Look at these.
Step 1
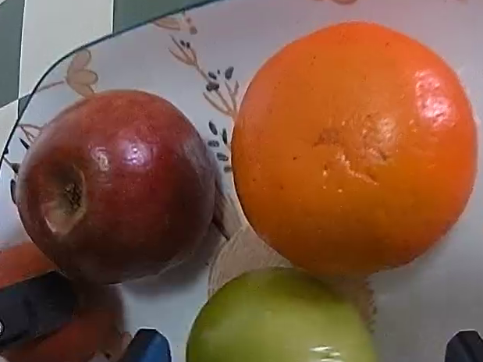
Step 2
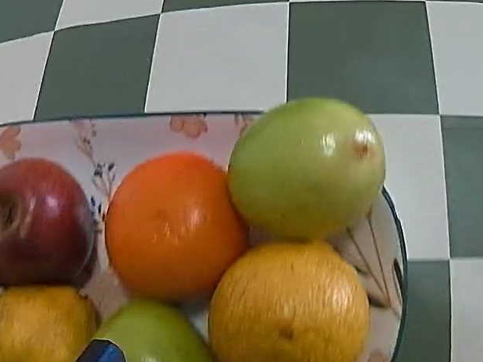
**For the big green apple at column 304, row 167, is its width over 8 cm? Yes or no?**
No.

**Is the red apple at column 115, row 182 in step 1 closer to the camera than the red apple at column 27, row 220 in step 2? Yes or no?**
Yes.

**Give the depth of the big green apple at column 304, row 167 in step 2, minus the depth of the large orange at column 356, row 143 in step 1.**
6.8 cm.

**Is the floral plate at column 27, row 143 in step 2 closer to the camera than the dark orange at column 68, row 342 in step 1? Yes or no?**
No.

